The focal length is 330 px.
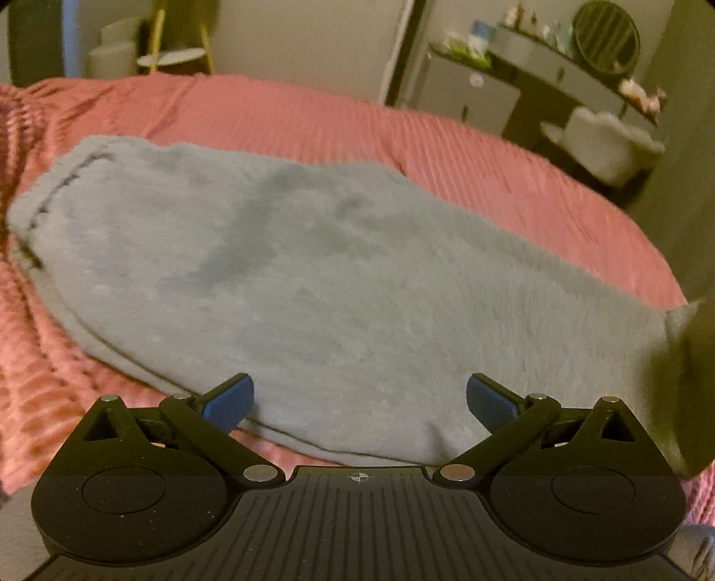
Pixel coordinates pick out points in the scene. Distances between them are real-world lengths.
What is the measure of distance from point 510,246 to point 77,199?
0.38 meters

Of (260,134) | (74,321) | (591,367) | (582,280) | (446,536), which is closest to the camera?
(446,536)

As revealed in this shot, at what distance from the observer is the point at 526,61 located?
95.7 cm

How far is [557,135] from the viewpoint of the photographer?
111.4 cm

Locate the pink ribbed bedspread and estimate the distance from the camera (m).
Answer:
(469,148), 0.452 m

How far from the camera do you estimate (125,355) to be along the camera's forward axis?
166 mm

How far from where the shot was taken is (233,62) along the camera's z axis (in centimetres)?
139.2

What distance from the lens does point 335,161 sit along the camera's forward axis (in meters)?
0.36

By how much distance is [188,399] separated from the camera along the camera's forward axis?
9.0cm

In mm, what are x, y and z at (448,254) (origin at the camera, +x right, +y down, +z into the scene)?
(75, -34, 266)

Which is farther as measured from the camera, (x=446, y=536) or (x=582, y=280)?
(x=582, y=280)

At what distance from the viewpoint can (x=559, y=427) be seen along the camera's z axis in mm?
79

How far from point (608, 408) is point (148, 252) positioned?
26.9 centimetres

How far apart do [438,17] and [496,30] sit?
274mm

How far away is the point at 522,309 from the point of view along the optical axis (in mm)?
253

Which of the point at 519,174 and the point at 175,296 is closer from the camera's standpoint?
the point at 175,296

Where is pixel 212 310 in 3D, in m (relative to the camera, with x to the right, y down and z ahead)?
(-0.092, 0.009, 0.201)

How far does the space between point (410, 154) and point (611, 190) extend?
149.9 centimetres
